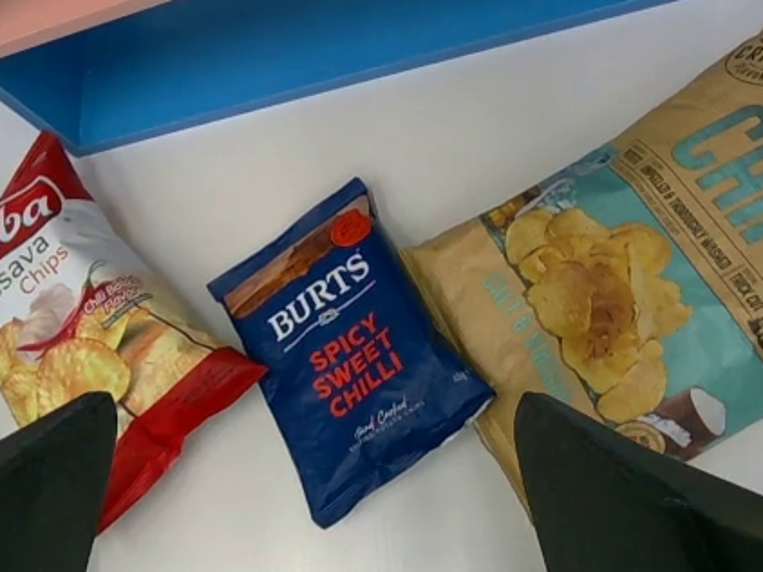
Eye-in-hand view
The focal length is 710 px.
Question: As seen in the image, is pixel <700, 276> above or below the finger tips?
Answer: above

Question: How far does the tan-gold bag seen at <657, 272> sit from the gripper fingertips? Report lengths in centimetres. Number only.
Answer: 27.8

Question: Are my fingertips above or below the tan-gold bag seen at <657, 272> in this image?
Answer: below

